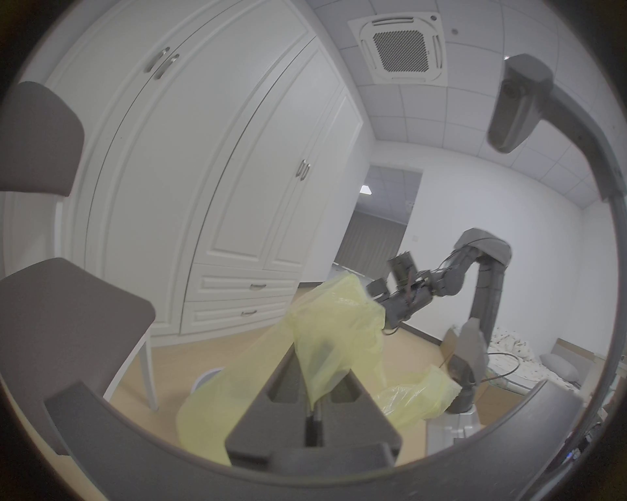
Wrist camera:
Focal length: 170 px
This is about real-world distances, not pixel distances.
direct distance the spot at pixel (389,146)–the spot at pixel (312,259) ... 2.43 m
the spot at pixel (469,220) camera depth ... 1.83 m
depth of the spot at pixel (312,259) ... 2.37 m
